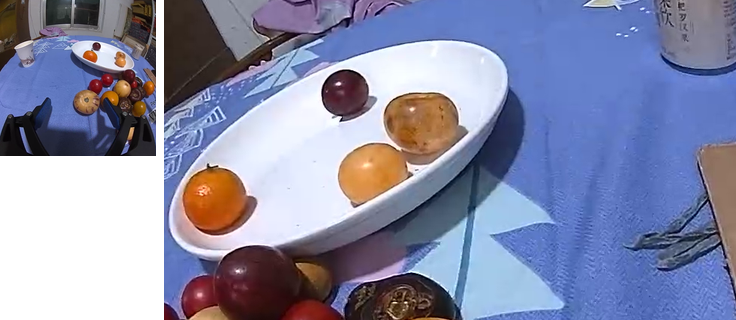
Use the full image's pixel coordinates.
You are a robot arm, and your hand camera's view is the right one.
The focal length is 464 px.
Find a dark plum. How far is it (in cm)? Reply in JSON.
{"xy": [256, 285], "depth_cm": 19.3}
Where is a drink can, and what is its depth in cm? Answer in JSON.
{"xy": [697, 1], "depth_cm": 22.9}
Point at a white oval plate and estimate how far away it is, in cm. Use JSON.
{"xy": [267, 155], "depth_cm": 38.4}
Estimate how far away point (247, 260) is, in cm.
19.6
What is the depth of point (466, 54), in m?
0.335
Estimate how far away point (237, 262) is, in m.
0.196
